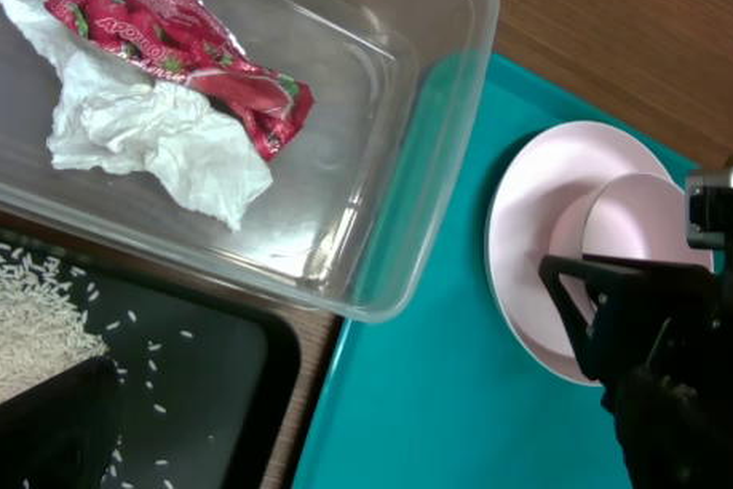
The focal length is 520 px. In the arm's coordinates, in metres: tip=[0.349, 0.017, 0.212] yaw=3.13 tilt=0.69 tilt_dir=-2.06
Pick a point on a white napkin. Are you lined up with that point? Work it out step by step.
White napkin: pixel (138, 123)
Spot straight below the gripper: (232, 312)
Offset right in the picture ≈ -0.054 m
Offset up in the picture ≈ 0.094 m
Picture right, in the arm's axes = (cos(yaw), sin(yaw)) = (cos(3.13), sin(3.13)) = (-1.000, 0.012)
Picture up, in the arm's axes = (-sin(yaw), cos(yaw)) = (-0.012, -1.000)
Move = offset right × picture right + offset up × picture up = -0.054 × (-1.000, 0.012) + 0.094 × (-0.012, -1.000) = (0.053, -0.095) m
Target = tip + move = (0.349, 0.017) + (0.053, -0.095) = (0.402, -0.078) m
Length of the move = √(0.053² + (-0.095)²) = 0.109 m
Lined up (within 0.02 m)? 0.109 ≥ 0.02, so no
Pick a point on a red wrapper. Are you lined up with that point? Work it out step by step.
Red wrapper: pixel (120, 3)
Spot straight below the gripper: (232, 312)
Offset right in the picture ≈ -0.066 m
Offset up in the picture ≈ 0.151 m
Picture right, in the arm's axes = (cos(yaw), sin(yaw)) = (cos(3.13), sin(3.13)) = (-1.000, 0.012)
Picture up, in the arm's axes = (-sin(yaw), cos(yaw)) = (-0.012, -1.000)
Move = offset right × picture right + offset up × picture up = -0.066 × (-1.000, 0.012) + 0.151 × (-0.012, -1.000) = (0.064, -0.152) m
Target = tip + move = (0.349, 0.017) + (0.064, -0.152) = (0.413, -0.135) m
Length of the move = √(0.064² + (-0.152)²) = 0.165 m
Lined up (within 0.02 m)? 0.165 ≥ 0.02, so no
